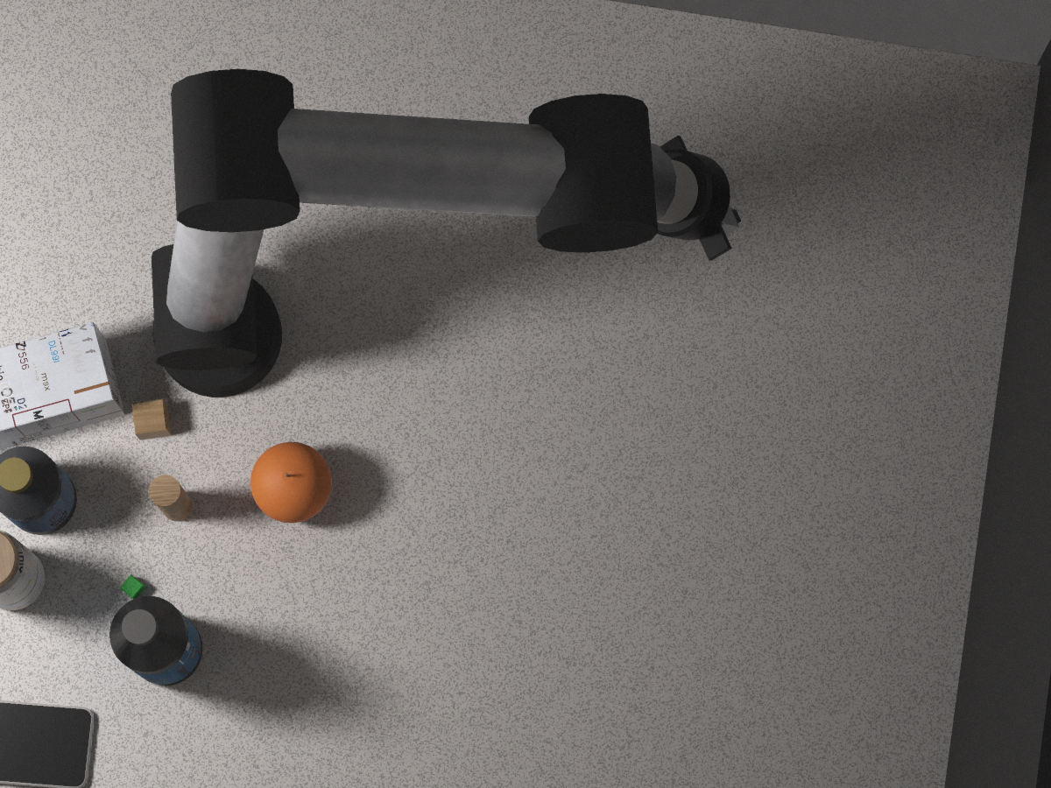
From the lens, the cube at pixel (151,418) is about 2.59 m away.
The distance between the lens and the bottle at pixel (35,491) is 2.49 m.
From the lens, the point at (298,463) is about 2.54 m away.
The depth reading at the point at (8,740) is 2.55 m.
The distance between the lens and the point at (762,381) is 2.62 m.
